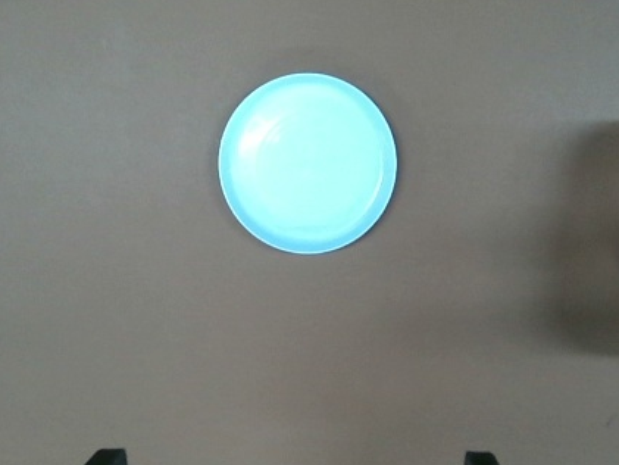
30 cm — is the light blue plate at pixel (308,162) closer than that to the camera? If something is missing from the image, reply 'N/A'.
no
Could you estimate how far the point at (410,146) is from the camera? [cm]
The photo places the point at (410,146) at a depth of 61.0 cm.
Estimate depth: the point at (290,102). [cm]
In this image, the depth of the point at (290,102) is roughly 60.4 cm.
